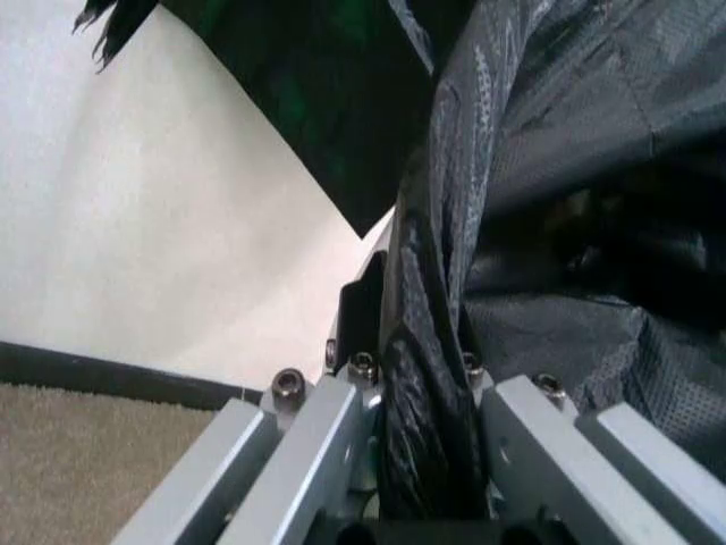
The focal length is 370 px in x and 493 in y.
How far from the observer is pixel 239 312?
48.4 centimetres

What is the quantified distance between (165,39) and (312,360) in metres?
0.421

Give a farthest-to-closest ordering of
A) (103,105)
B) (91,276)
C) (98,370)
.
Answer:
(98,370) > (91,276) > (103,105)

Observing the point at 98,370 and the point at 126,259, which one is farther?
the point at 98,370

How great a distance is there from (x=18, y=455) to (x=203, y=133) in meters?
0.347

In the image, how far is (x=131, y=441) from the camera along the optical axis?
1.594 feet

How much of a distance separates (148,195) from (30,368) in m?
0.245

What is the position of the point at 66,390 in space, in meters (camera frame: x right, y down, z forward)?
(-0.371, 0.111, 0.456)

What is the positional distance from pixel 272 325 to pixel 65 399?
261mm

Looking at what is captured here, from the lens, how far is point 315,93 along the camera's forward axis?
1.002ft

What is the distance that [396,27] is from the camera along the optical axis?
27.1 cm

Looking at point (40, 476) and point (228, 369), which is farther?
point (228, 369)

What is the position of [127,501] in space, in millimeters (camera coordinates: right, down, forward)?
(-290, 213, 452)

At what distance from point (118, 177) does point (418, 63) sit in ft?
0.877

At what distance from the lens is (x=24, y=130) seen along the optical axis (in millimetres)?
274

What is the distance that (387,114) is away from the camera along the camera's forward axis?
30.6 cm

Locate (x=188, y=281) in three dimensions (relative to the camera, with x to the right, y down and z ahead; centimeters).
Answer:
(-19.8, 0.7, 42.2)

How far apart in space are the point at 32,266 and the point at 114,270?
66mm

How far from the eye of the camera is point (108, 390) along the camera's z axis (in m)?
0.484

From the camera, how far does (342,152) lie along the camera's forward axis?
33.1 centimetres

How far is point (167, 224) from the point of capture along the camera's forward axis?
367 mm

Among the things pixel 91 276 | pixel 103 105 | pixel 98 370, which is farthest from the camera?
pixel 98 370

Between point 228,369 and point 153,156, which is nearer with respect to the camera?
point 153,156
